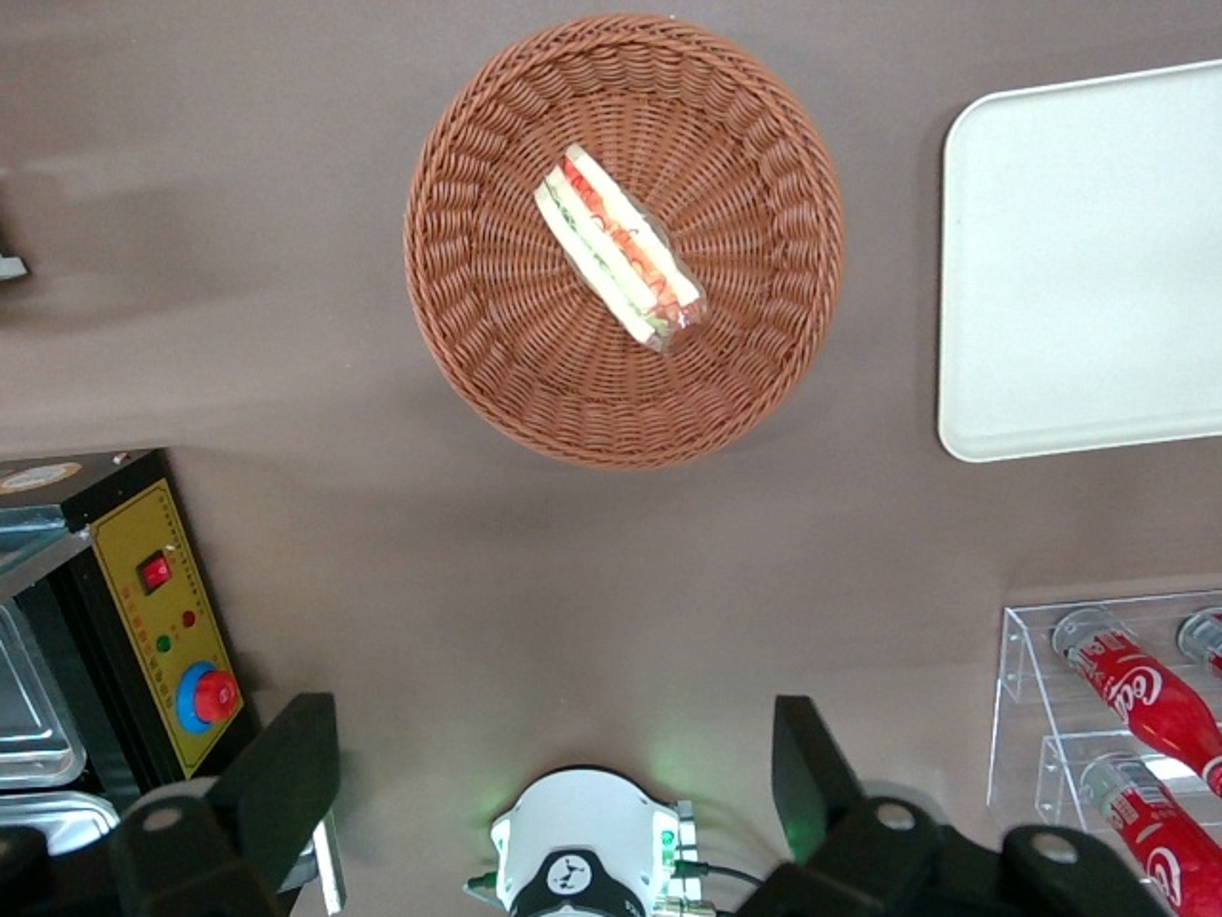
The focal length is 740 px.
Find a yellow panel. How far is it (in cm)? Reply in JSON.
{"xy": [163, 612], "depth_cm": 59.1}
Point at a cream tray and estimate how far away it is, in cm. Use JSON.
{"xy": [1089, 268], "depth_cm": 53.5}
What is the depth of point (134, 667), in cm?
55.9
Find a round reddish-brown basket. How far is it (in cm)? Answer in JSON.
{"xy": [493, 352], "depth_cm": 55.2}
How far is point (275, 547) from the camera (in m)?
0.644
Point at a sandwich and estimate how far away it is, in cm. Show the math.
Position in the image: (615, 251)
Endpoints: (583, 276), (648, 222)
Size in the image = sqrt((648 - 583)^2 + (276 - 222)^2) = 85 px
Physical size ≈ 5.1 cm
Depth = focal length * physical size / size in the image = 740 * 5.1 / 85 = 44.4 cm
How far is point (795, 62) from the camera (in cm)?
49.3
